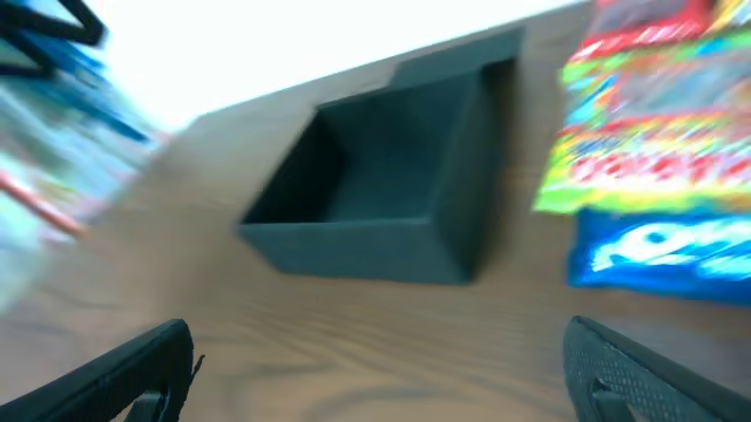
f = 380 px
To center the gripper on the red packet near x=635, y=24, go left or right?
right
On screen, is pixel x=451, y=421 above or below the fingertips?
In the image, pixel x=451, y=421 is below the fingertips.
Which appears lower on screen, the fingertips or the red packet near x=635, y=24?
In the picture, the fingertips appear lower than the red packet near x=635, y=24.
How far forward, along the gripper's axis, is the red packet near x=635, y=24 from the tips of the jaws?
0.332 m more.
